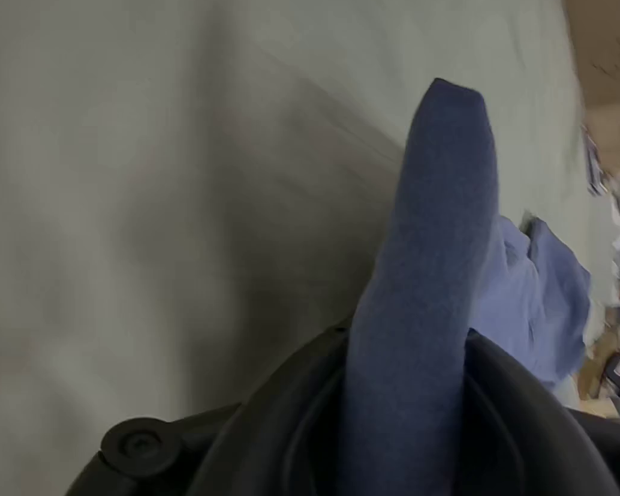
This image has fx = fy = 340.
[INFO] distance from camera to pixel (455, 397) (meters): 0.068
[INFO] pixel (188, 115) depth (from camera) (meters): 0.099
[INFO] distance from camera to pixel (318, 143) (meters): 0.130
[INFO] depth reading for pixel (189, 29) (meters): 0.092
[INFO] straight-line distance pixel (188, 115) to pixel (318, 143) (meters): 0.053
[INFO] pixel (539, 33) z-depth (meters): 0.354
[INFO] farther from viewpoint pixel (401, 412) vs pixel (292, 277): pixel (292, 277)
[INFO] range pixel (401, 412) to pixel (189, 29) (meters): 0.121
